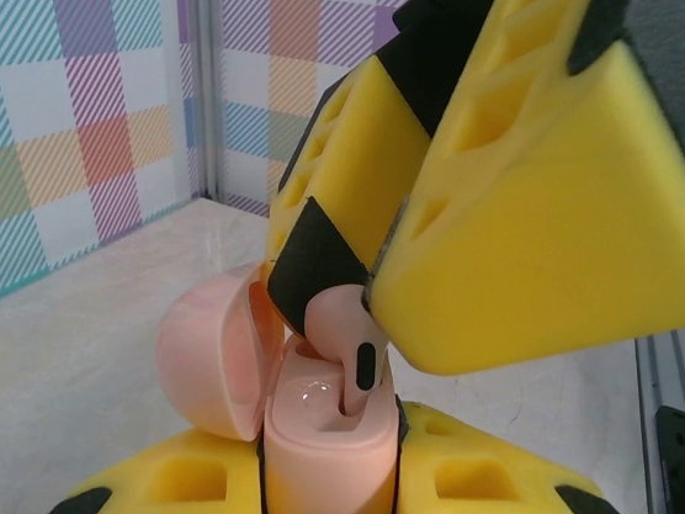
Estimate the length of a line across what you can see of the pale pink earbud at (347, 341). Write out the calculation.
Real span ≈ 1.9 cm
Edge pixels: (325, 291), (370, 391)
Span in pixels = sqrt((370 - 325)^2 + (391 - 291)^2) = 110 px
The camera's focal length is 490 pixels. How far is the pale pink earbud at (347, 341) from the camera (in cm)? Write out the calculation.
Distance = focal length * real span / span in pixels = 490 * 1.9 / 110 = 8.5 cm
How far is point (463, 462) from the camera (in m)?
0.07
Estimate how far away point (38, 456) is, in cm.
40.4
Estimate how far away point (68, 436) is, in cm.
42.3
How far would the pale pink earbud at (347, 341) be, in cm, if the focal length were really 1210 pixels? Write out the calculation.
Distance = focal length * real span / span in pixels = 1210 * 1.9 / 110 = 20.9 cm
